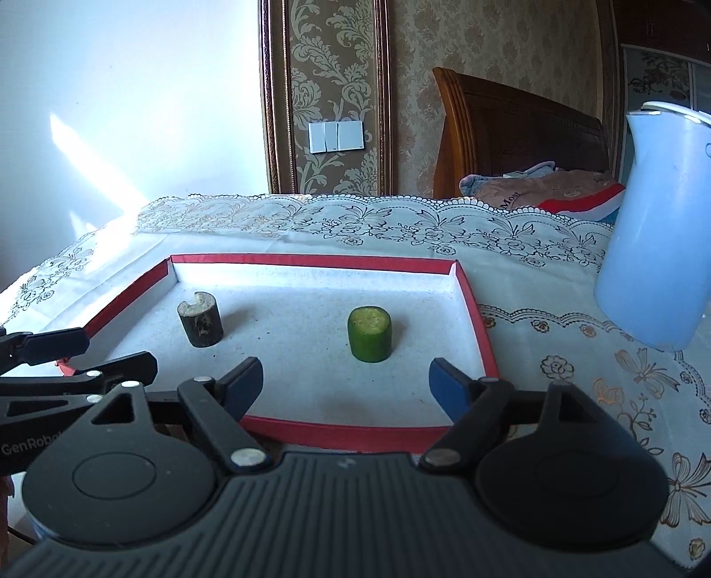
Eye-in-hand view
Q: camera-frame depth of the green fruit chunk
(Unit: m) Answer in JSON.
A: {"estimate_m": 0.230}
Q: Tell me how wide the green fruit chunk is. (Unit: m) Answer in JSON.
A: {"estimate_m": 0.031}
